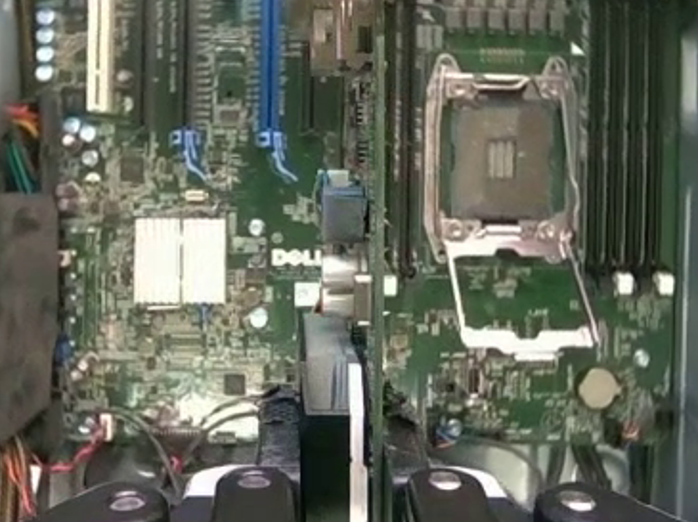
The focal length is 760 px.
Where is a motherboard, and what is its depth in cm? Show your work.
Position in the image: (217, 146)
Opposite edges: (59, 147), (675, 139)
Apparent size = √((675 − 59)² + (147 − 139)²) = 616 px
True size ≈ 30.6 cm
Depth = focal length × true size / apparent size = 760 × 30.6 / 616 = 37.8 cm
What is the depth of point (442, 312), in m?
0.374
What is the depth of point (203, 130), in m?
0.371
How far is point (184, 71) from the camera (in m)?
0.368
